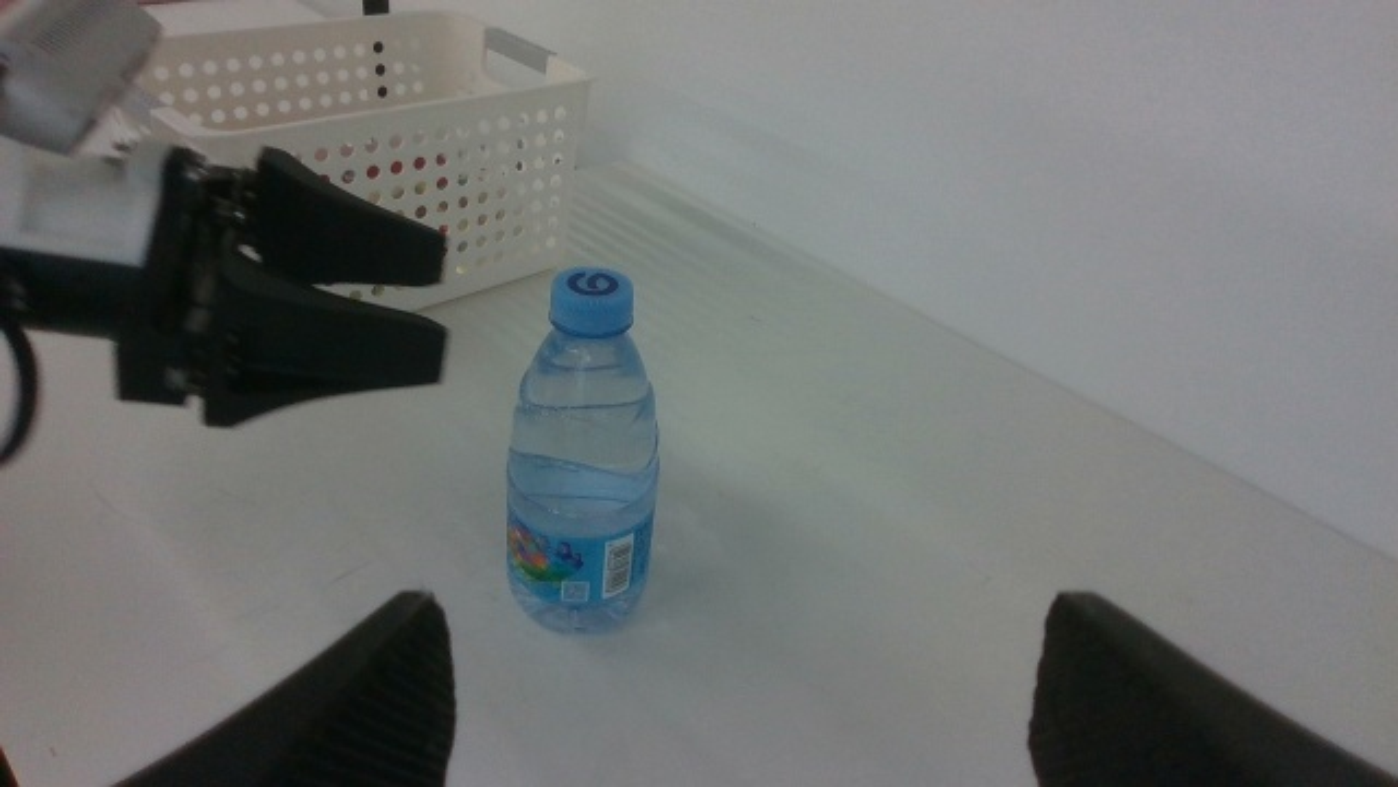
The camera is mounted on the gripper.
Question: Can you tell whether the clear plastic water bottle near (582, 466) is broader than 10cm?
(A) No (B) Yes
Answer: (A) No

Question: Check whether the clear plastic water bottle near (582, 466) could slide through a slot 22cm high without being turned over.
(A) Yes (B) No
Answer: (A) Yes

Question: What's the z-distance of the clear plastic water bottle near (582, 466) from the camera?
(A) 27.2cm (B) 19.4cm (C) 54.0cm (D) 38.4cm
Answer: (D) 38.4cm

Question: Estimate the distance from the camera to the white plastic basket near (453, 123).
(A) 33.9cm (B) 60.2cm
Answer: (B) 60.2cm

